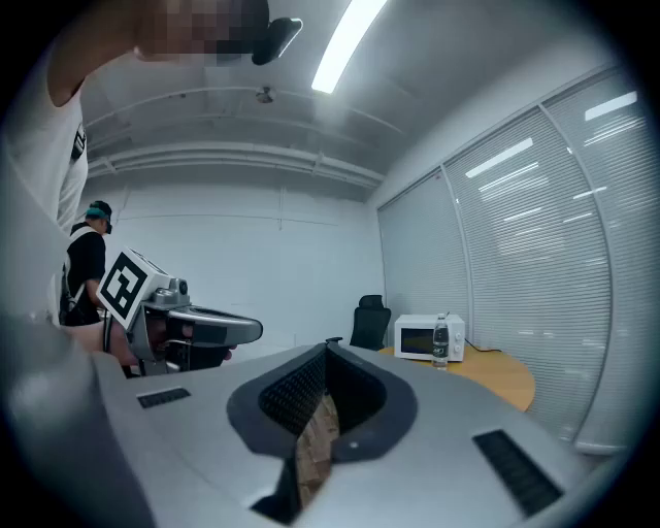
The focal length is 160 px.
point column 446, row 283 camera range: 1232 millimeters
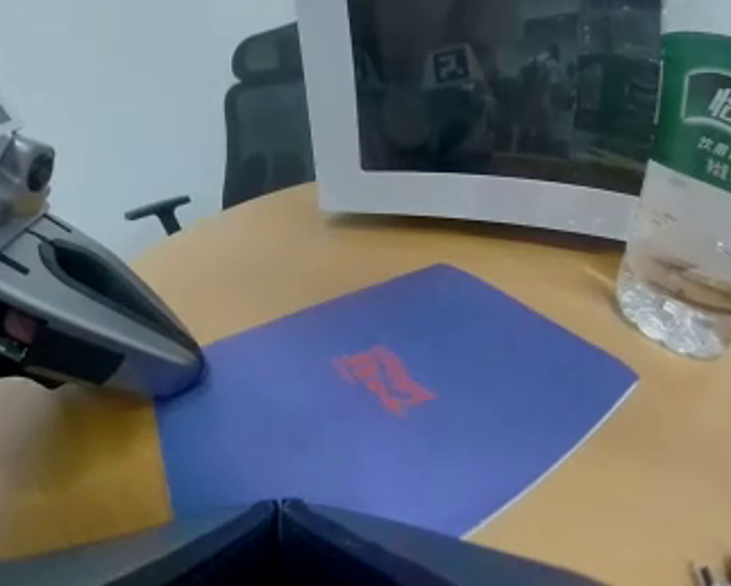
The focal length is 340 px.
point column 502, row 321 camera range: 197 millimeters
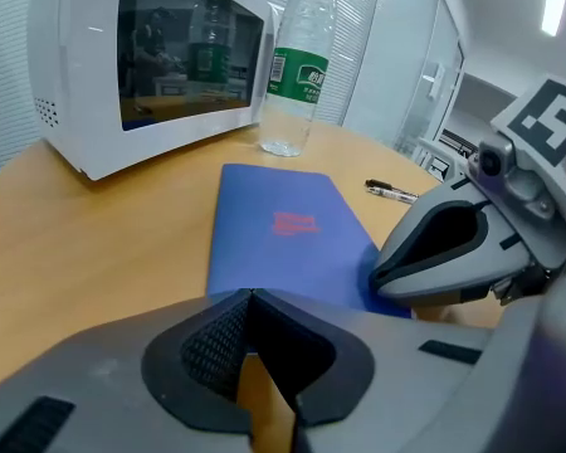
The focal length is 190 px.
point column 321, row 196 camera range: 230 millimeters
